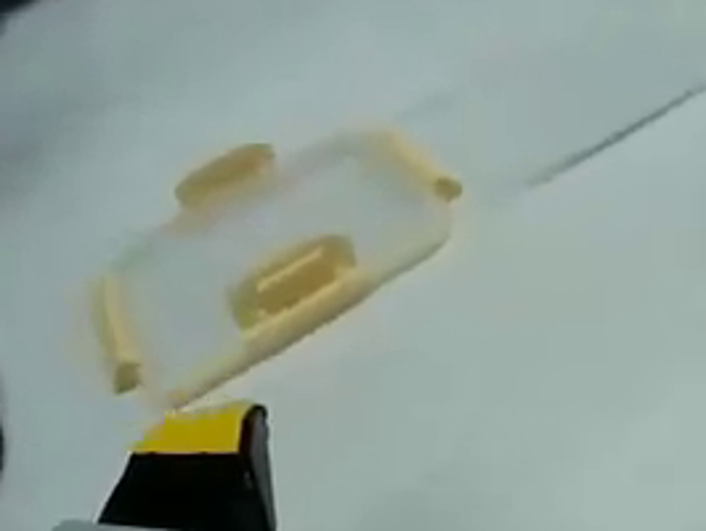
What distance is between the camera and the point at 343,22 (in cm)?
47.0

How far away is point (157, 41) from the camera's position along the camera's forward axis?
0.544 m

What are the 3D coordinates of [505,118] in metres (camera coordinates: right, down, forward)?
(0.091, -0.089, 0.324)

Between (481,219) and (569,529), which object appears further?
(481,219)

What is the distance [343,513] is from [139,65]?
464 mm

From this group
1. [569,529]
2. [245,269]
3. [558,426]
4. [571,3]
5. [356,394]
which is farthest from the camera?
[571,3]

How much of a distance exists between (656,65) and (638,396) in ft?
0.848

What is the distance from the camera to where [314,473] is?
20.6cm

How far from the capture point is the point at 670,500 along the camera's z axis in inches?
6.30

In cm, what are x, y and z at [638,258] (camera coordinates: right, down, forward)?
(12.6, 0.0, 23.0)

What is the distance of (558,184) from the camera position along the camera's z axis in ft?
0.900

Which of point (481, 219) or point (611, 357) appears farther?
point (481, 219)

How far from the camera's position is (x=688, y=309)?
205mm

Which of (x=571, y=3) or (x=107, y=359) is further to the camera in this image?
(x=571, y=3)

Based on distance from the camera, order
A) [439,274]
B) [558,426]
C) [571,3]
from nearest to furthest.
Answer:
[558,426] → [439,274] → [571,3]

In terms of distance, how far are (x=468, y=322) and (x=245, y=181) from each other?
15.3 centimetres

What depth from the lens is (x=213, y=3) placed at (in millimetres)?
586

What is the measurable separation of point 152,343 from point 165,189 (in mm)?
120

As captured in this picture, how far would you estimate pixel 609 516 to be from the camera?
16.4 centimetres

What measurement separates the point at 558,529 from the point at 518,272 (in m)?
0.118

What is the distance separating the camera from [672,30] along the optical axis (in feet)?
1.183

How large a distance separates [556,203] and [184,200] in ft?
0.645

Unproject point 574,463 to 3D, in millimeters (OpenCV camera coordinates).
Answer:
(71, 73, 181)
